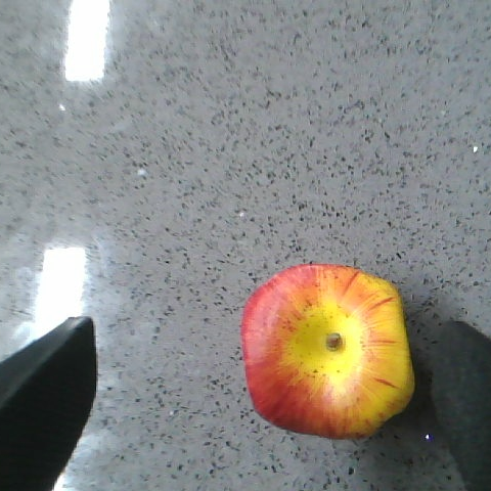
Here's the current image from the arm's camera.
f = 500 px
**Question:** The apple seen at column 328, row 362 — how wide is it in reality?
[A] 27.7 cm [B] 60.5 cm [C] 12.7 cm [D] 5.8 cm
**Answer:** [D]

